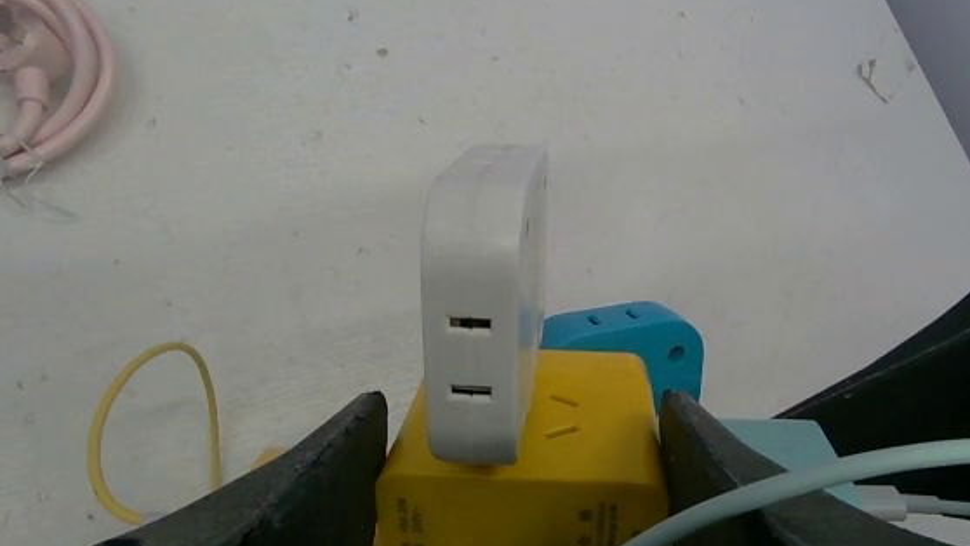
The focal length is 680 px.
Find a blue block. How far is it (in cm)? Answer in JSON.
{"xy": [644, 329], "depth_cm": 19.8}
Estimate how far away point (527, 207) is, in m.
0.12
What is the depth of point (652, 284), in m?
0.42
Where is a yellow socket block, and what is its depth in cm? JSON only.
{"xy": [480, 543], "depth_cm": 12.6}
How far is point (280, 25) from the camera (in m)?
0.36
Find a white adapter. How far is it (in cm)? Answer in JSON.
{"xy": [484, 233], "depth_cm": 10.9}
